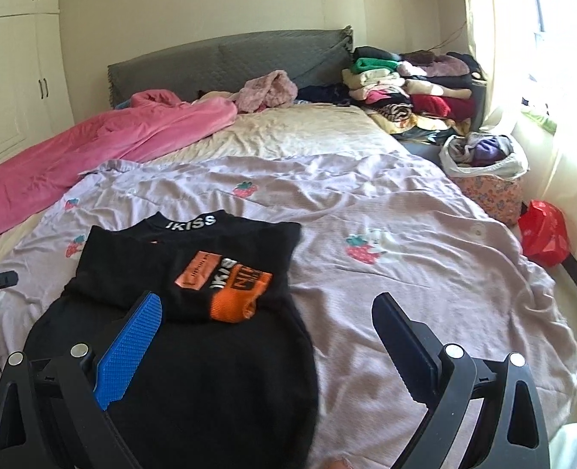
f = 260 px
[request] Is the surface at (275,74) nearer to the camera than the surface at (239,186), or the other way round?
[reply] the surface at (239,186)
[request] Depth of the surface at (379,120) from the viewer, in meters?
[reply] 1.43 m
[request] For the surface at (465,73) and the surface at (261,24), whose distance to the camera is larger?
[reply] the surface at (261,24)
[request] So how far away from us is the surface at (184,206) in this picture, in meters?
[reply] 0.53 m
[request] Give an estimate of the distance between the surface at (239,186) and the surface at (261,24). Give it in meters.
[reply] 2.00 m
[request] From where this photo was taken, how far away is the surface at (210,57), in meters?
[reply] 1.69 m
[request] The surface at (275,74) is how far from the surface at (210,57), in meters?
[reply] 0.62 m
